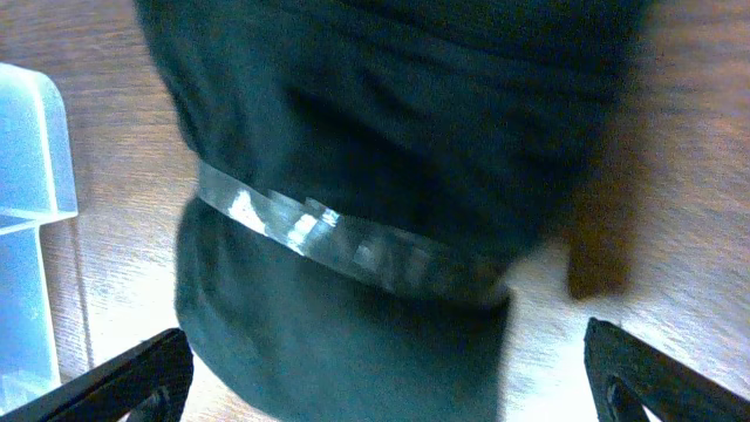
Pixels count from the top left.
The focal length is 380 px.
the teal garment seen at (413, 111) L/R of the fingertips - right
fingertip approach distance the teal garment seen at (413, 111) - 5 centimeters
